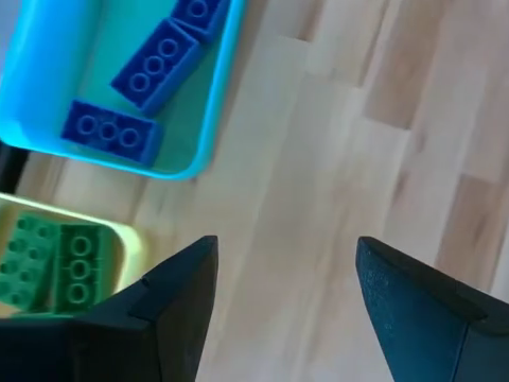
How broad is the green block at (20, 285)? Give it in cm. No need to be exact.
3 cm
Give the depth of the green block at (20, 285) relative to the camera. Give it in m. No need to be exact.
0.23 m
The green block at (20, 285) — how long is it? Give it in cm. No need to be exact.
6 cm
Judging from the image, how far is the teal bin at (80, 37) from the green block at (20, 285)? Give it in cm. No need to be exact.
18 cm
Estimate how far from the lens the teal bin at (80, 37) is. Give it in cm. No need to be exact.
25 cm
